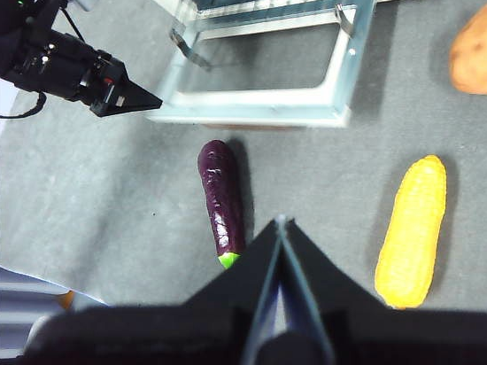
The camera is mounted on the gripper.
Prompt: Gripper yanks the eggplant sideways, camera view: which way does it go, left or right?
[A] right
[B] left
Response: A

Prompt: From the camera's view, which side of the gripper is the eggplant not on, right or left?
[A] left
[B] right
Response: B

